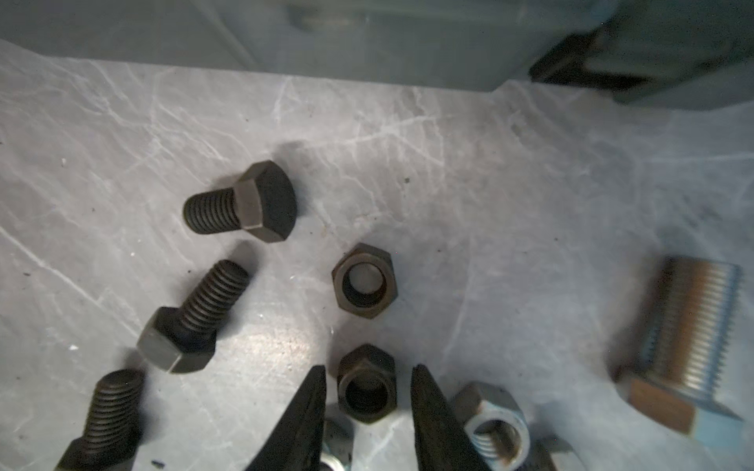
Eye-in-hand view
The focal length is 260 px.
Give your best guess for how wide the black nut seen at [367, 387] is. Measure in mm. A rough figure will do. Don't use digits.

twenty millimetres

